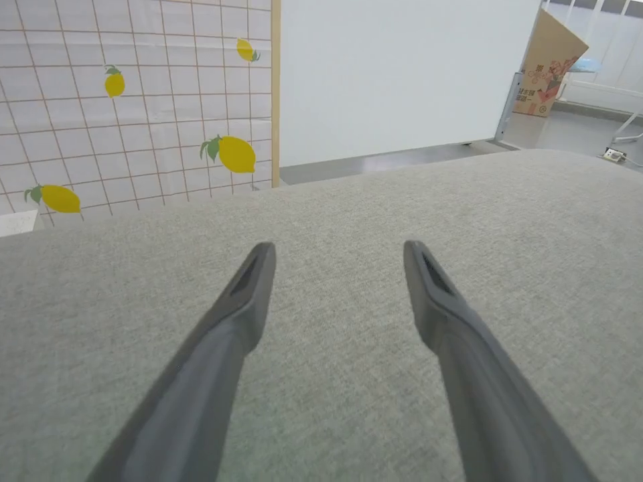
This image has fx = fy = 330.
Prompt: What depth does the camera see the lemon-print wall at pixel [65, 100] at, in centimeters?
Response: approx. 52.3 cm

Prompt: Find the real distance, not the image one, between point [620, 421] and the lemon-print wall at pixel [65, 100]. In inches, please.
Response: approx. 28.9 in

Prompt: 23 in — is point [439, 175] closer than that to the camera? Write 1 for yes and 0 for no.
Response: 1

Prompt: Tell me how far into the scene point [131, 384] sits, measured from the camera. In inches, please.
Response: approx. 4.4 in

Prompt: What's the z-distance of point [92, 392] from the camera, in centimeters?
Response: approx. 11.0 cm

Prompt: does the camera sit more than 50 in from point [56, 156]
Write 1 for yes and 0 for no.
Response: 0

